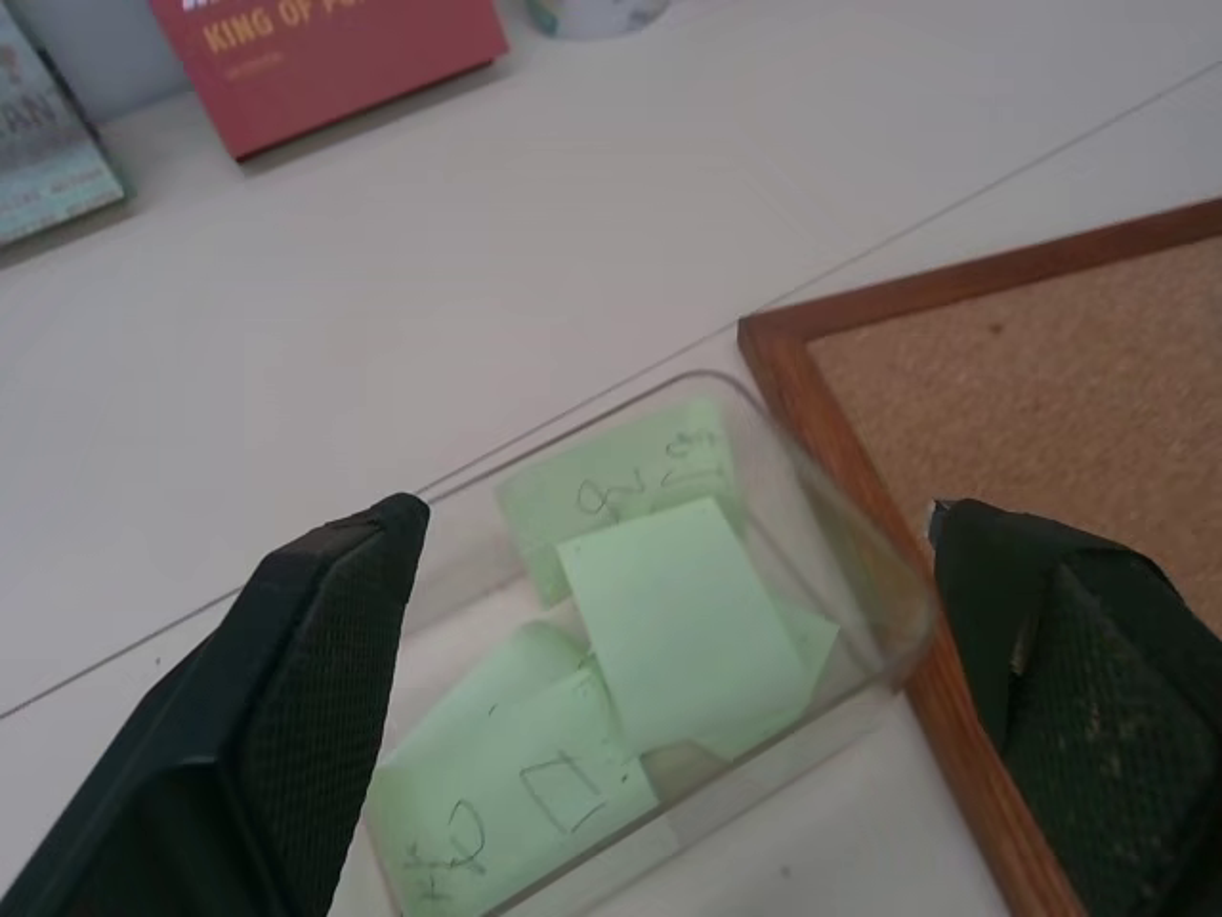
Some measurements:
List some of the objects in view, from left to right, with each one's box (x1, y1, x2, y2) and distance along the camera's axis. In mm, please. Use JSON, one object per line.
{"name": "red book", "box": [151, 0, 508, 159], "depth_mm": 398}
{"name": "green sticky note", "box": [365, 667, 657, 917], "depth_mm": 182}
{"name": "green sticky note", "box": [391, 621, 586, 760], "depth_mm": 207}
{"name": "green sticky note", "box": [496, 399, 741, 606], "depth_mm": 206}
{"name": "green sticky note", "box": [558, 499, 808, 753], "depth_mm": 195}
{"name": "green sticky note", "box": [697, 600, 840, 760], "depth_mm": 208}
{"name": "cork board", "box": [808, 239, 1222, 636], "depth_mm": 250}

